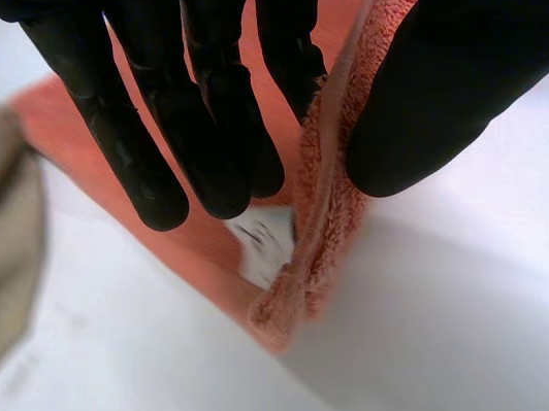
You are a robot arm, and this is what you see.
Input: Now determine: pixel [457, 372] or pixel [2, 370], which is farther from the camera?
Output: pixel [2, 370]
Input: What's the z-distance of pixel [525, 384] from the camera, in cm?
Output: about 15.9 centimeters
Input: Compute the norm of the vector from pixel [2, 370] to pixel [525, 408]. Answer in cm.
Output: about 27.1 centimeters
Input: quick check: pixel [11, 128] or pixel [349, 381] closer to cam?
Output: pixel [349, 381]
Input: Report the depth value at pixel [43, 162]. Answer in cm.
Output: about 32.7 centimeters
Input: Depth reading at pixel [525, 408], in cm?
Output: about 15.5 centimeters
